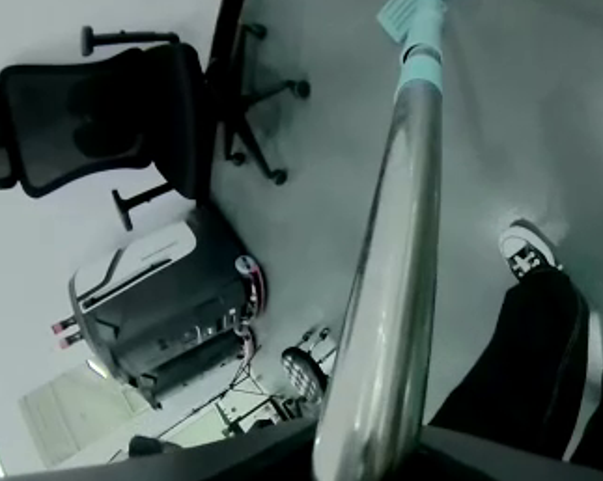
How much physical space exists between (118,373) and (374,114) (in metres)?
1.737

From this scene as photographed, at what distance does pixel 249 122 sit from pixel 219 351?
5.926ft

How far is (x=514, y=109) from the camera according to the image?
516 mm

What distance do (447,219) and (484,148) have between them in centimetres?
22.2

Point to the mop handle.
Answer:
(391, 284)

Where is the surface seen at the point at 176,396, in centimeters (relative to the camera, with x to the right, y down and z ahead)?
(-115.7, 133.8, 224.1)

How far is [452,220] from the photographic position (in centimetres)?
71.9

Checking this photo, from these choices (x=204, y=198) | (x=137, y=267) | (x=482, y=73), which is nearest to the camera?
(x=482, y=73)

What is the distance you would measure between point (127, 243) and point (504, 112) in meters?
2.011

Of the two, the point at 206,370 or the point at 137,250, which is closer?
the point at 137,250

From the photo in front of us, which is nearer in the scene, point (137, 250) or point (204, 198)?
point (137, 250)

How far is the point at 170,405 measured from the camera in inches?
88.92

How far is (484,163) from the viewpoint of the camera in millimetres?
609

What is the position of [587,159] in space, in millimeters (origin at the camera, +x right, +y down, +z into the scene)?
(595, -199, 415)

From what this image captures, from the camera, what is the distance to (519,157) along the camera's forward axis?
0.536 meters

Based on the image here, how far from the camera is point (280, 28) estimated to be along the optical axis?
1.013 m

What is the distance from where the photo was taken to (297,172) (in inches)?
47.12

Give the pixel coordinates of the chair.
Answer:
(99,112)

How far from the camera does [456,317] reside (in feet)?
2.575
